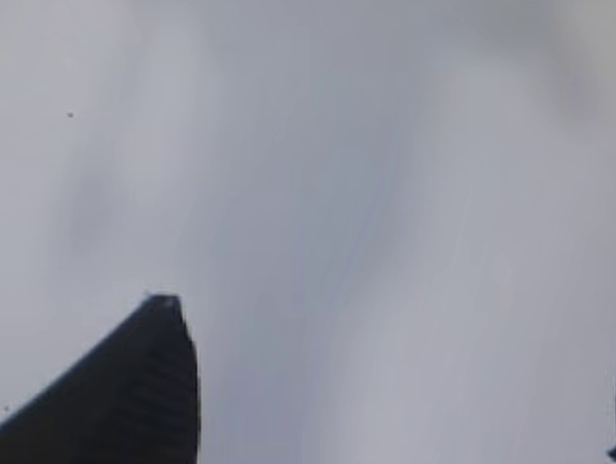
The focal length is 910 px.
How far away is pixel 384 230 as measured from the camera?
313 millimetres

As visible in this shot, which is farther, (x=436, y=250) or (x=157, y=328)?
(x=436, y=250)

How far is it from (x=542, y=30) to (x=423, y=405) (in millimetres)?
135

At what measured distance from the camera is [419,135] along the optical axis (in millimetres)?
310

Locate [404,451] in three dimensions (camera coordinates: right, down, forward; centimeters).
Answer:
(3.3, 7.4, 31.8)

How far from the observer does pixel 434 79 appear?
309 mm

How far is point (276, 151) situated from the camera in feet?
1.025

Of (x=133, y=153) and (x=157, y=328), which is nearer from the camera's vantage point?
(x=157, y=328)

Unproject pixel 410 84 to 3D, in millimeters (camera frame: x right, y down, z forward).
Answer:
(35, -50, 309)

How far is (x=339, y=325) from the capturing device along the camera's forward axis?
31.6 centimetres

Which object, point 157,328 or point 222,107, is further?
point 222,107

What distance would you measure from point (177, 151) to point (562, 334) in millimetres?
145

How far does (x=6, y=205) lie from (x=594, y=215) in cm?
19.8

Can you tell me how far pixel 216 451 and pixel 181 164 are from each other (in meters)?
0.096

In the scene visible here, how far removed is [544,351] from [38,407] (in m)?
0.244

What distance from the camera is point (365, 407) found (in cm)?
31.7

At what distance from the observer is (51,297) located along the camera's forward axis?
0.318 meters

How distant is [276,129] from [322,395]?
9.1cm

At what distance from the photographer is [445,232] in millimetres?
312

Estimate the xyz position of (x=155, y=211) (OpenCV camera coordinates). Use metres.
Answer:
(-0.051, -0.007, 0.315)

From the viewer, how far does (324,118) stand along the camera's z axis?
311 mm
